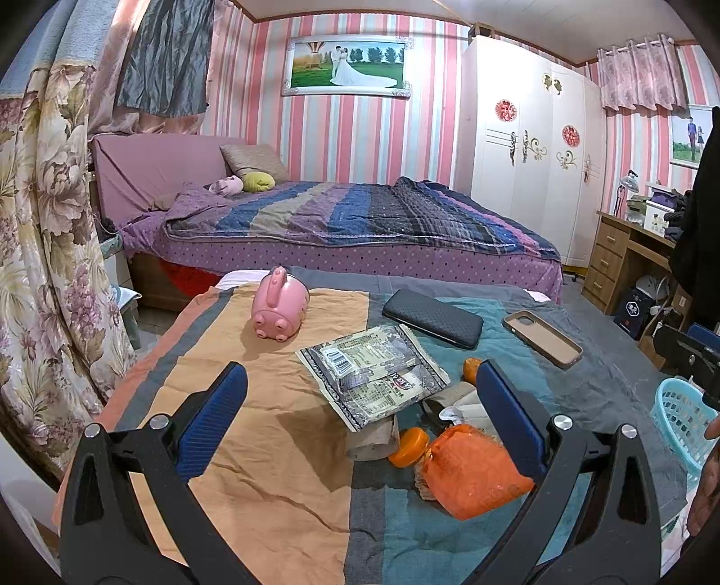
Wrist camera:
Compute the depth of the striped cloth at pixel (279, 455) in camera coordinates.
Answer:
About 20.5cm.
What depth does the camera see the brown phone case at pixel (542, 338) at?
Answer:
Maybe 38.2cm.
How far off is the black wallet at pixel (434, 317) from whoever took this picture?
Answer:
About 41.0cm.
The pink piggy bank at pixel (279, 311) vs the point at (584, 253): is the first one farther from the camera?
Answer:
nope
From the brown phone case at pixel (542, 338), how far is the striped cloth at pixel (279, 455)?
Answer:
Around 41.7cm.
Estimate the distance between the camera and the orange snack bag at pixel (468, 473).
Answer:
It's 15.4cm away.
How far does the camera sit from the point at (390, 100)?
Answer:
Somewhere near 235.8cm.
